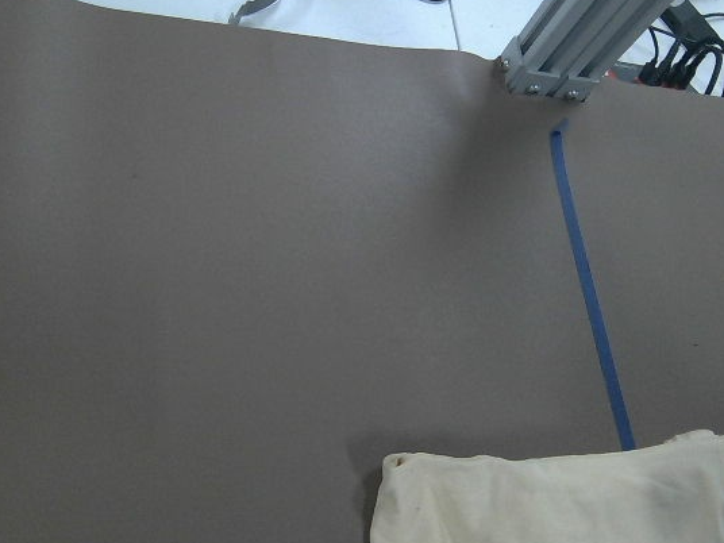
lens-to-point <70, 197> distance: 0.322 m
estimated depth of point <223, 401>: 0.305 m
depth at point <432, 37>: 0.599 m
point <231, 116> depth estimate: 0.372 m
